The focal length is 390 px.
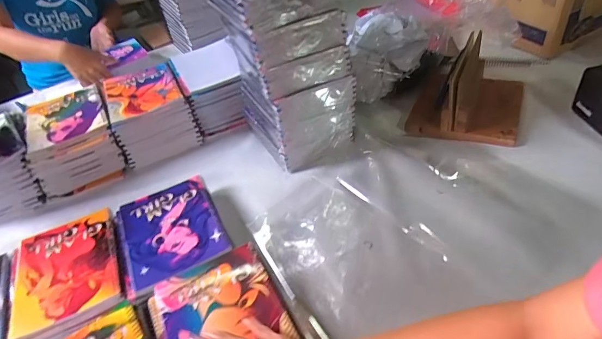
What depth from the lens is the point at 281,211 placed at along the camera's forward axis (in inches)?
26.87

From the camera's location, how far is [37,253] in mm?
626

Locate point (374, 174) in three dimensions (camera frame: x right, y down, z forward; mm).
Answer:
(132, 8, 704)

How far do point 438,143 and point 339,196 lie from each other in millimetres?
226

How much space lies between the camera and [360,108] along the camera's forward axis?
2.808 ft

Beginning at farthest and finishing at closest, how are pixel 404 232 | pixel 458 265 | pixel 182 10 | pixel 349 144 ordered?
1. pixel 182 10
2. pixel 349 144
3. pixel 404 232
4. pixel 458 265

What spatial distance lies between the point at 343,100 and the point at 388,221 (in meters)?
0.229

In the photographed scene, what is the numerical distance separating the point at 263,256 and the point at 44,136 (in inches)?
19.40

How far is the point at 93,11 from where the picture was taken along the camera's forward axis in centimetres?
123.4

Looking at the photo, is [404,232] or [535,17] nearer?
[404,232]

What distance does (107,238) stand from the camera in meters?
0.631

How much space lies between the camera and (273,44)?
586mm

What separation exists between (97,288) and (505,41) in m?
0.946

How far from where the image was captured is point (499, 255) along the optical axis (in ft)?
1.809

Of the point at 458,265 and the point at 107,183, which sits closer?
the point at 458,265

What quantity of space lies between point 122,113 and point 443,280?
64.0 cm

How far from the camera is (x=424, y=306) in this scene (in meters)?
0.530

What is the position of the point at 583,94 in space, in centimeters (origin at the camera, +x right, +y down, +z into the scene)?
(51.5, -13.7, 71.6)

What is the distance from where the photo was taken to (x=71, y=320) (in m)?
0.533

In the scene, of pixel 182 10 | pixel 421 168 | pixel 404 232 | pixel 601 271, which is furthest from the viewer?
pixel 182 10

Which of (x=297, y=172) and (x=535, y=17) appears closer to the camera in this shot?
(x=297, y=172)

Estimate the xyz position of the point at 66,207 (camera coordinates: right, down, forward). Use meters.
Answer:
(-0.462, 0.076, 0.776)

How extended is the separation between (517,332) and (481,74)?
65.6cm
